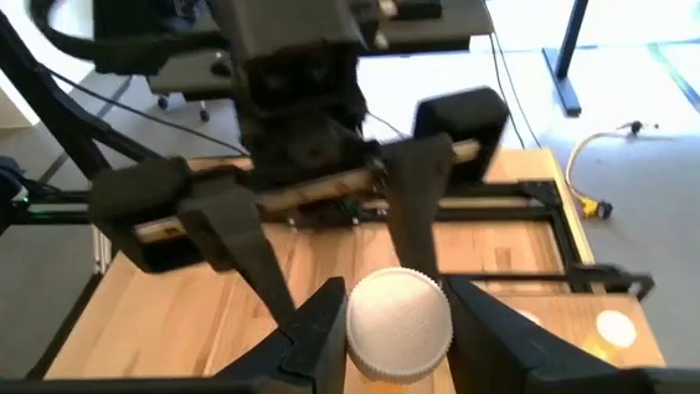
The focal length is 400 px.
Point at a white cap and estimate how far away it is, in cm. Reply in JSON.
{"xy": [397, 308], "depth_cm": 9.5}
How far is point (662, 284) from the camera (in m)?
1.508
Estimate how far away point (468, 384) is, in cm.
8.1
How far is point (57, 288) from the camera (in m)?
1.597
